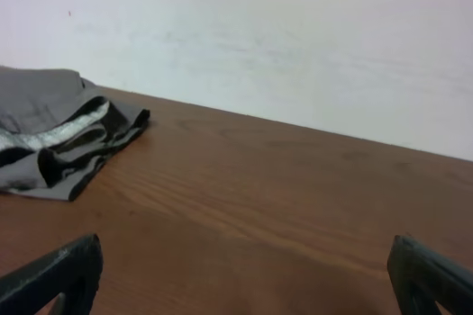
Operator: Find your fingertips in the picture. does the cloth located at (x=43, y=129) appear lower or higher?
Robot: The cloth located at (x=43, y=129) is higher in the picture.
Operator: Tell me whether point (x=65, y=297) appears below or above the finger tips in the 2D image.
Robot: Point (x=65, y=297) appears below the finger tips in the 2D image.
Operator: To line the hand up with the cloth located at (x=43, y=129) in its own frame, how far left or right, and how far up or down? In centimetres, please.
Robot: The gripper should go 30 cm to the left and 8 cm down.
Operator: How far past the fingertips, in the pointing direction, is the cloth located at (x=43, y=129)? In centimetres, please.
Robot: That'd be 33 cm.
